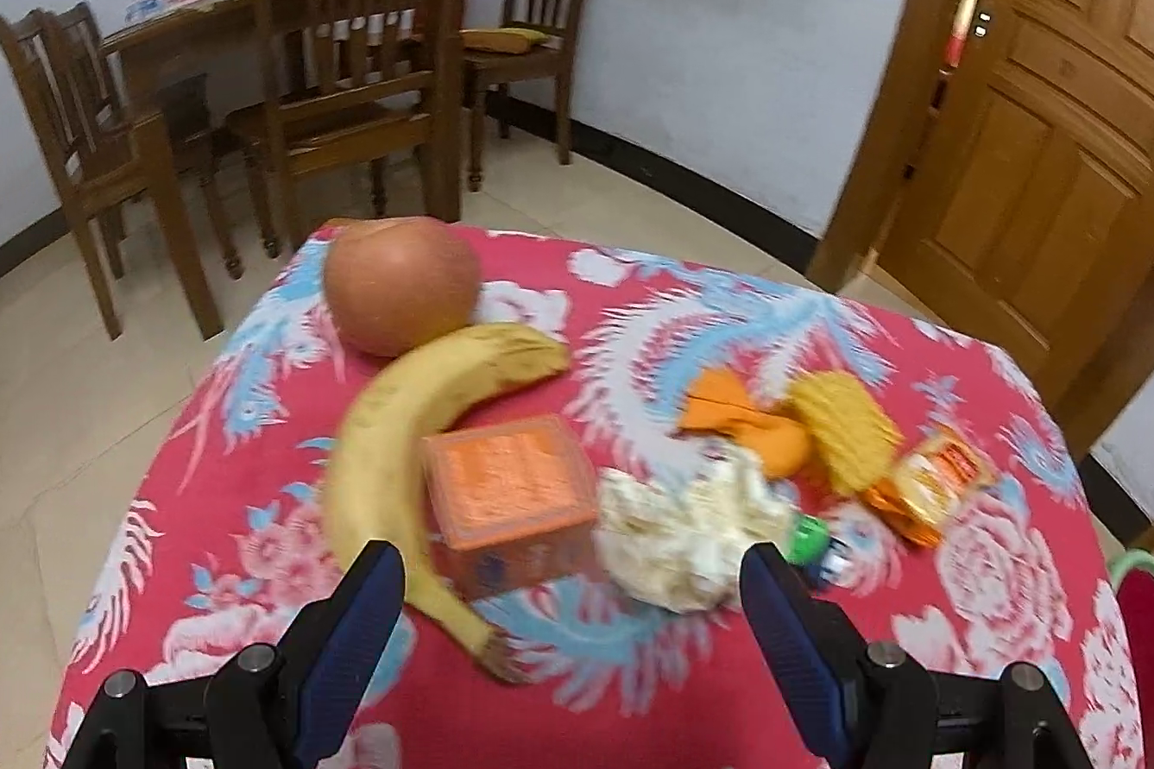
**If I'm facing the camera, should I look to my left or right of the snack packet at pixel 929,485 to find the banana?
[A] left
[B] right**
[B]

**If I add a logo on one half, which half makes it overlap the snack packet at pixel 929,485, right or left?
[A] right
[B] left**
[A]

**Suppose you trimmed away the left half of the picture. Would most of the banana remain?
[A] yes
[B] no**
[B]

